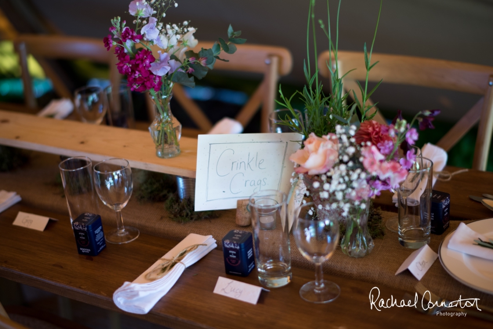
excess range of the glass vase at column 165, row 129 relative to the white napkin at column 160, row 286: 0.20 meters.
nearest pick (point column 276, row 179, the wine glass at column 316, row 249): The wine glass at column 316, row 249.
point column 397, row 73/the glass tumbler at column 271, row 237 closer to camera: The glass tumbler at column 271, row 237.
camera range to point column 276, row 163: 1.25 meters.
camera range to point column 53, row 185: 1.50 meters.
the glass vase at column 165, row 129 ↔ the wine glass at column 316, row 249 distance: 0.42 meters.
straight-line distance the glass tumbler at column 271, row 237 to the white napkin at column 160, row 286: 0.20 meters.
